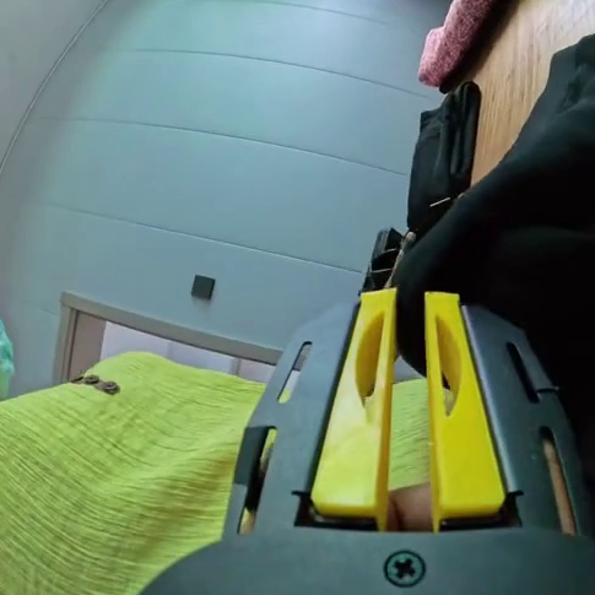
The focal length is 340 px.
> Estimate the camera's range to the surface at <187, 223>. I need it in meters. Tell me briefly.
About 1.78 meters from the camera.
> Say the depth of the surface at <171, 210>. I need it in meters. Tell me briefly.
1.80 meters.
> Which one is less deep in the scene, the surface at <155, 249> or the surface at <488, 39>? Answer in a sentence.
The closer one is the surface at <488, 39>.
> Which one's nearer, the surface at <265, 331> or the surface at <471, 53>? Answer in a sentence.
It's the surface at <471, 53>.
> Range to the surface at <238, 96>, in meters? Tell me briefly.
1.84 meters.
